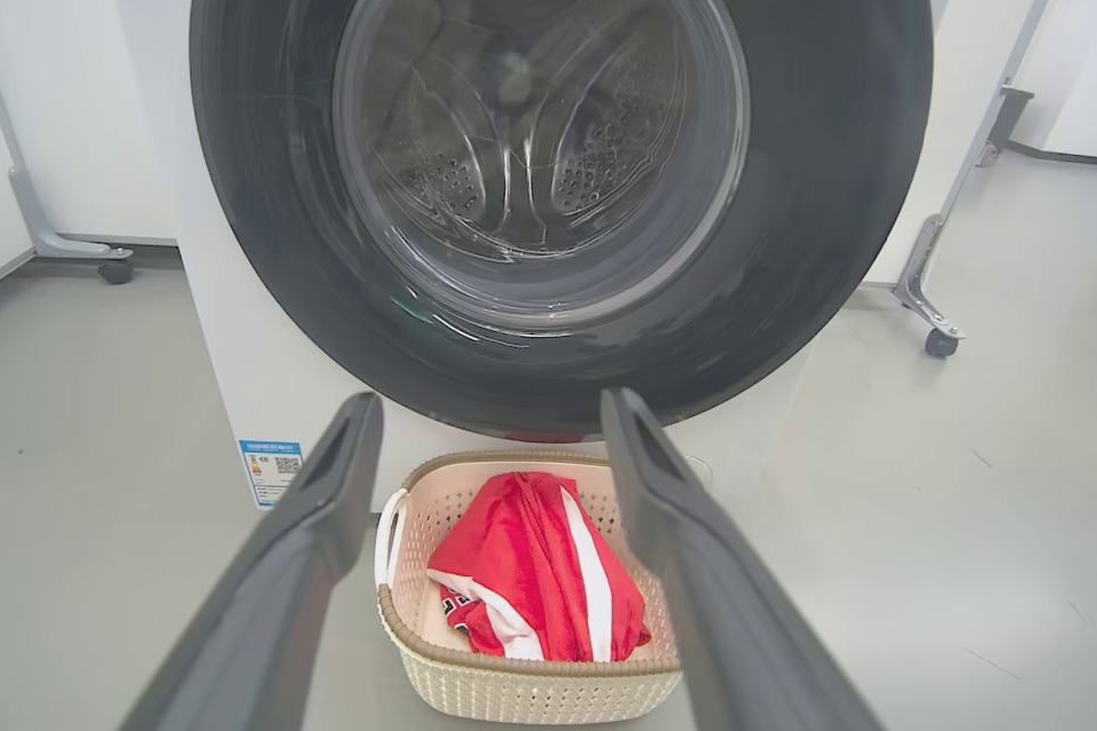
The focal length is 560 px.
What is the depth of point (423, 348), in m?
0.503
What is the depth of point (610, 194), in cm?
49.0
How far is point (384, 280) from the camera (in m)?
0.487
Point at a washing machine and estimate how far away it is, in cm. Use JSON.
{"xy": [537, 125], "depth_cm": 47.1}
